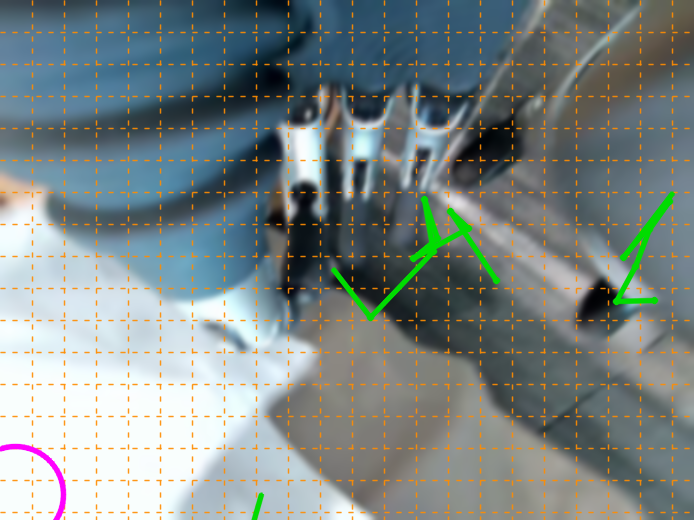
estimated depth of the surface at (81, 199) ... 55 mm
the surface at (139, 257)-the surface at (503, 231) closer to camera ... the surface at (139, 257)
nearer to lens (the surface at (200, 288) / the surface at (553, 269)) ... the surface at (200, 288)
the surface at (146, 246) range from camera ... 62 mm
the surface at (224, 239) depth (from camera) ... 67 mm
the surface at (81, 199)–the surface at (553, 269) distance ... 708 mm
